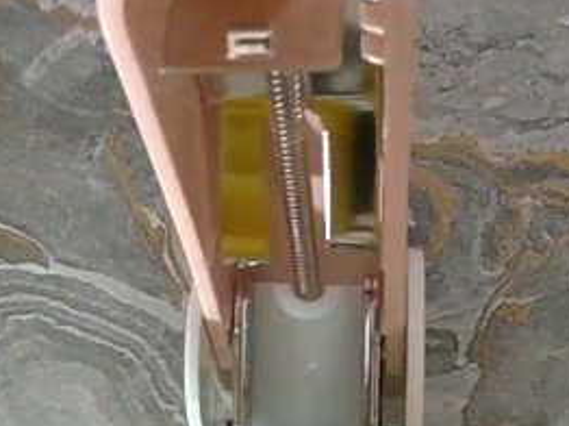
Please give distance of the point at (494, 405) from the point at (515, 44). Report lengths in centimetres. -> Approx. 5.0 cm.
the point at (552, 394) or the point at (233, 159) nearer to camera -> The point at (233, 159).
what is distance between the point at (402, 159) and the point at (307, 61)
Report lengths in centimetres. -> Approx. 1.5 cm.
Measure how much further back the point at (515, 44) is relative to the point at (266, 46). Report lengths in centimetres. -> Approx. 5.9 cm.
